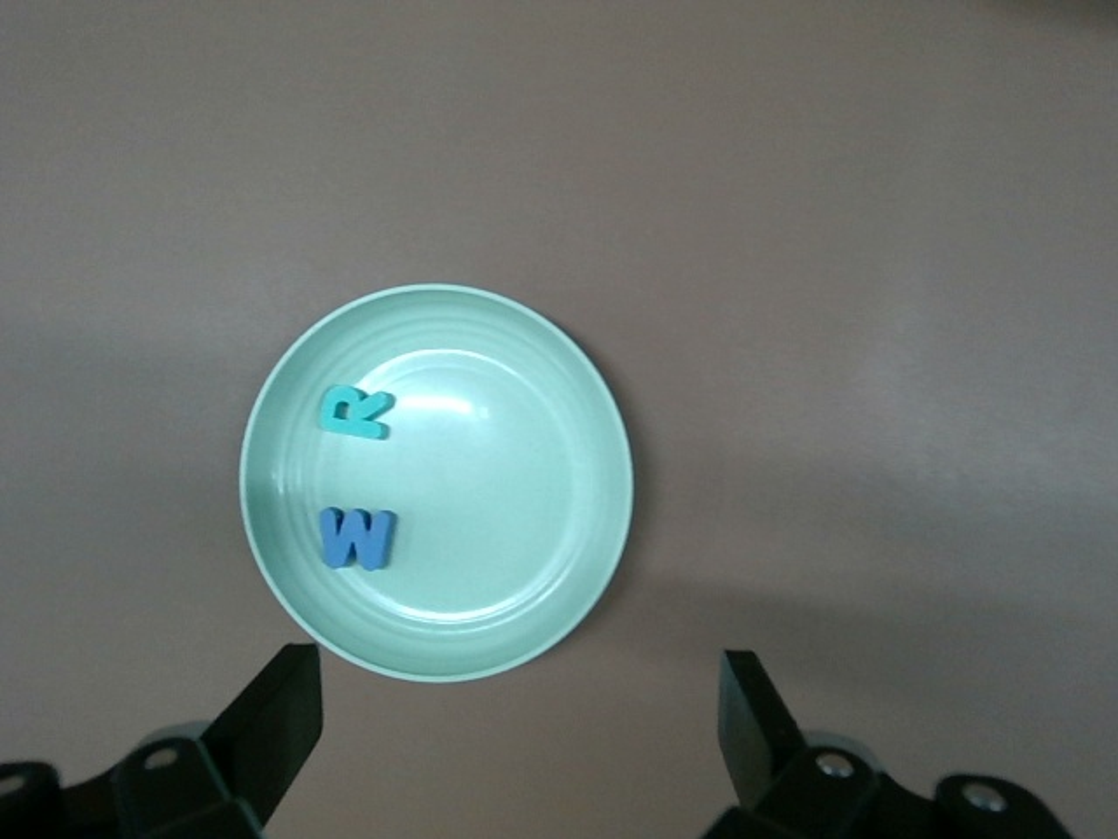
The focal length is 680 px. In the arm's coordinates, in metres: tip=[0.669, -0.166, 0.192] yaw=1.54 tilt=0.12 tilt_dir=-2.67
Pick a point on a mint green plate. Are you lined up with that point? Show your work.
Mint green plate: at (502, 464)
Where the gripper would land: (565, 552)
Error right in the picture ≈ -0.033 m
Error up in the picture ≈ 0.045 m
Picture right, in the arm's axes = (cos(yaw), sin(yaw)) = (cos(1.54), sin(1.54)) = (0.031, 1.000)
Picture up, in the arm's axes = (-sin(yaw), cos(yaw)) = (-1.000, 0.031)
Move = error right × picture right + error up × picture up = -0.033 × (0.031, 1.000) + 0.045 × (-1.000, 0.031) = (-0.046, -0.032) m
Goal = tip + move = (0.669, -0.166) + (-0.046, -0.032) = (0.623, -0.198) m
Length of the move = √((-0.046)² + (-0.032)²) = 0.056 m
Lined up (within 0.02 m)? 0.056 ≥ 0.02, so no
